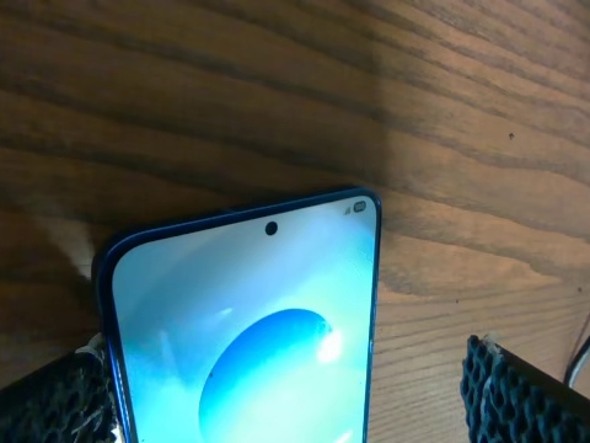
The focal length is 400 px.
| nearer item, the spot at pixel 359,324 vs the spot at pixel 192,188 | the spot at pixel 192,188 |
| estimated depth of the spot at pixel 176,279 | 8.9 centimetres |
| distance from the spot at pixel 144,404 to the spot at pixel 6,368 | 3.0 centimetres |
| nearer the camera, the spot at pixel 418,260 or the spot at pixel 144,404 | the spot at pixel 144,404 |
